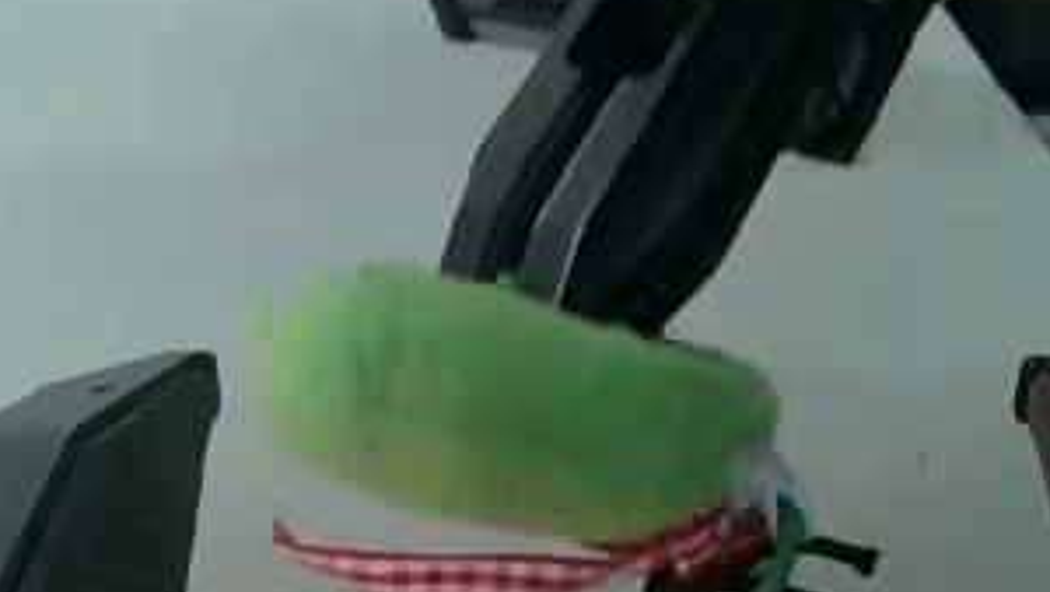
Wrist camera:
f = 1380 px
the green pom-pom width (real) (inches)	0.9
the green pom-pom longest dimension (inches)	2.0
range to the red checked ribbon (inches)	6.1
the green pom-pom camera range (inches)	5.5
